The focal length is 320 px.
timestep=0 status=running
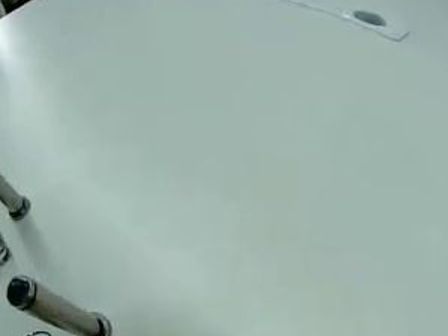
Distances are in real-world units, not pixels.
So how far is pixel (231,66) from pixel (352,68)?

It's about 3.9 inches.

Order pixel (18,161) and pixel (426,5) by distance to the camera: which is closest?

The closer one is pixel (18,161).

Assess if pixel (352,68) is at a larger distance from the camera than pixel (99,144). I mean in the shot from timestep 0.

Yep.

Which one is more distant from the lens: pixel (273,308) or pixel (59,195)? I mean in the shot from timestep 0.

Pixel (59,195) lies farther out.

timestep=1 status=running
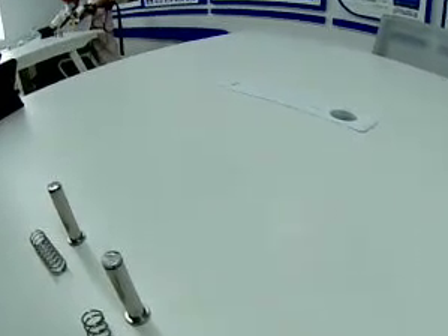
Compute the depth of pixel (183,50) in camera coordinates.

Around 35.6 inches.

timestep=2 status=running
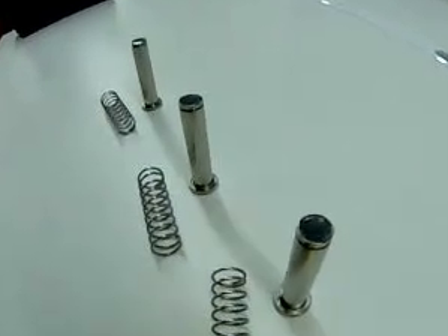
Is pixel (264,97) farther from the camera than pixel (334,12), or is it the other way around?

Pixel (334,12) is the farther one.

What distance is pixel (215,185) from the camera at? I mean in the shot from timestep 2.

7.1 inches or so.

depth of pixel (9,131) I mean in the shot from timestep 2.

Maybe 10.0 inches.

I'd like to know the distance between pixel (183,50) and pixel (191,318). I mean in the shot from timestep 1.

Close to 33.8 inches.

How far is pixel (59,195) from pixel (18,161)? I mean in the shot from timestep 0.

About 2.5 inches, straight-line.

